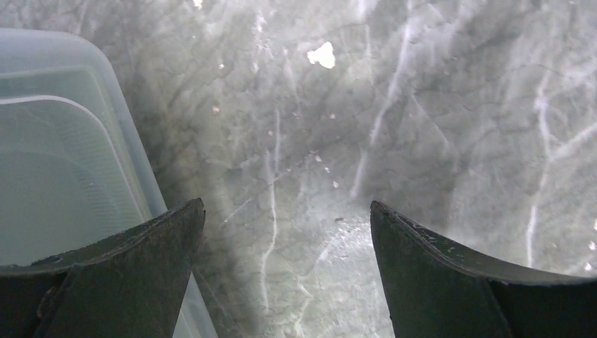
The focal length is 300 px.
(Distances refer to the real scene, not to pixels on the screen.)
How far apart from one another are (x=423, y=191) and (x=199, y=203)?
106mm

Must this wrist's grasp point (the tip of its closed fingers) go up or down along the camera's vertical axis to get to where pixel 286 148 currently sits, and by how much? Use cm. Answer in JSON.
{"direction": "up", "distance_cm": 2.9}

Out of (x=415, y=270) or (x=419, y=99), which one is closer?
(x=415, y=270)

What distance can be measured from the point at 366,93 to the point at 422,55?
27 millimetres

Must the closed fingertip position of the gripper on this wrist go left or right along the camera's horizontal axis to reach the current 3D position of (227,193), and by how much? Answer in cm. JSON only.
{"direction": "left", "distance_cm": 3.5}

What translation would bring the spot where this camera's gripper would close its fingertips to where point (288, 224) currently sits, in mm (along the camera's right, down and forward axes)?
(1, 13, 23)

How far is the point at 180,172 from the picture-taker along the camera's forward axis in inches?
7.21

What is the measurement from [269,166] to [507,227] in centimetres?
11.7

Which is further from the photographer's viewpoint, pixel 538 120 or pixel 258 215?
pixel 258 215

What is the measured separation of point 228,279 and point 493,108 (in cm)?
17.8

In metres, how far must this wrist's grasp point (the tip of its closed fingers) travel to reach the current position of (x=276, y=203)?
0.021

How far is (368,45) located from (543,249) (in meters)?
0.120

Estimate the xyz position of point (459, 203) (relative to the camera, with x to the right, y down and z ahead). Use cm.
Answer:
(7.5, 1.5, 14.0)

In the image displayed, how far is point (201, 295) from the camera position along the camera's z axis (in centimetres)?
21.4

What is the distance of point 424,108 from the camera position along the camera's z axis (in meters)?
0.131

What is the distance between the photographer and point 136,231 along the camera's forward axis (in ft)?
0.328

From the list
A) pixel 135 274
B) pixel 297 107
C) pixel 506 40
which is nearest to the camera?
pixel 135 274

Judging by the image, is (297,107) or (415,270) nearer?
(415,270)

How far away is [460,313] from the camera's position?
6.7cm

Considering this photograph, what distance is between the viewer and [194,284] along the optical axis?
21.1 centimetres

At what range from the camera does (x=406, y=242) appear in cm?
9.9

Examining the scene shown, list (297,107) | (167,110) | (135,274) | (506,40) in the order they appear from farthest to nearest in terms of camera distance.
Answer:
(167,110)
(297,107)
(506,40)
(135,274)

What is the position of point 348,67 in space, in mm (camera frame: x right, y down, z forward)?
(23, -46, 135)

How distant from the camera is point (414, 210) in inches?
5.80

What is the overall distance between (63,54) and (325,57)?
146 mm

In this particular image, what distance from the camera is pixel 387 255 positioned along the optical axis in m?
0.120

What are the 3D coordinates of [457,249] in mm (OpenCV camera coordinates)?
(46, 23, 86)
